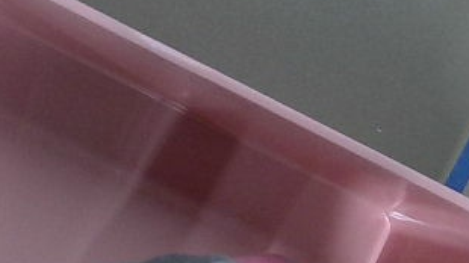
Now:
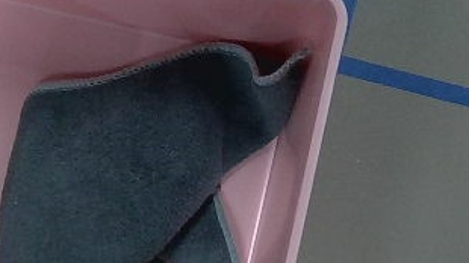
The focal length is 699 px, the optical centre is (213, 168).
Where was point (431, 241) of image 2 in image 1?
out of view
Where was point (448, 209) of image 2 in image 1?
out of view
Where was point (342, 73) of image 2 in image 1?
hidden
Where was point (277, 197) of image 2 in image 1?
out of view
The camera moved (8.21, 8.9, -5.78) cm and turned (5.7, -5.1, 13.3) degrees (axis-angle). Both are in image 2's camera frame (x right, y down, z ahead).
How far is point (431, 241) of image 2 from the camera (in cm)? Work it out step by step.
Match in image 1: out of view, so can't triangulate
Depth: about 37.9 cm
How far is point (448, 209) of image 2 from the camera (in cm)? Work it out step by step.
Match in image 1: out of view, so can't triangulate
Depth: about 38.0 cm
